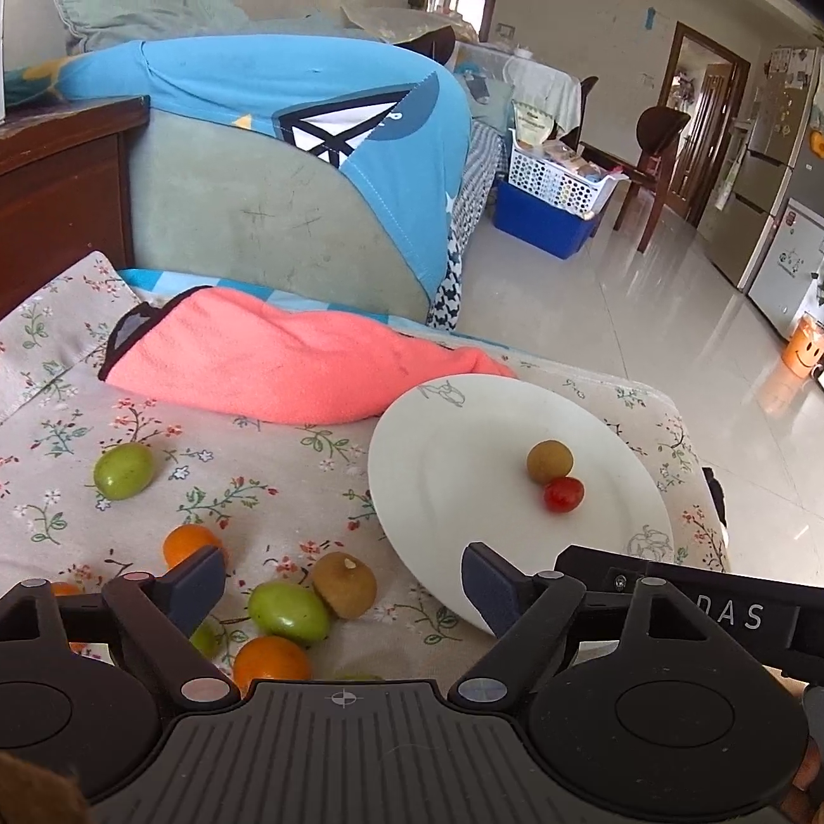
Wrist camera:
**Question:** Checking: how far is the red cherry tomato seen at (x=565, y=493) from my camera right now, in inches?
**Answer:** The range from the camera to the red cherry tomato seen at (x=565, y=493) is 10.3 inches.

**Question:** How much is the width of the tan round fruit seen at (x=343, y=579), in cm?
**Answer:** A gripper closing on the tan round fruit seen at (x=343, y=579) needs an opening of about 3.1 centimetres.

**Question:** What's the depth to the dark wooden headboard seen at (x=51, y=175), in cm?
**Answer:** The dark wooden headboard seen at (x=51, y=175) sits 28.8 centimetres from the camera.

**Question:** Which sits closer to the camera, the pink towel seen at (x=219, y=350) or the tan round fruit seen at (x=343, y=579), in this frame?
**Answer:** The pink towel seen at (x=219, y=350) and the tan round fruit seen at (x=343, y=579) differ in depth, and the closer of them is the tan round fruit.

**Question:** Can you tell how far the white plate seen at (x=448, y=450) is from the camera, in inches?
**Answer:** The white plate seen at (x=448, y=450) appears at a camera distance of 11.6 inches.

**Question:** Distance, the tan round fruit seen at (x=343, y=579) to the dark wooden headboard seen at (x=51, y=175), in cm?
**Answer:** Taking depth into account, the tan round fruit seen at (x=343, y=579) and the dark wooden headboard seen at (x=51, y=175) are 37.7 centimetres apart.

